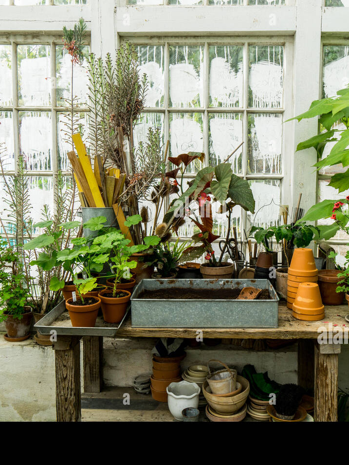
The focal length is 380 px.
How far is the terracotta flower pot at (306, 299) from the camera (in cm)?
171.1
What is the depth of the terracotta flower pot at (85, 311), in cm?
159.9
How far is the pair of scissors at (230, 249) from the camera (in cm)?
216.2
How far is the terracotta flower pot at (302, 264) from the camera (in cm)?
178.9
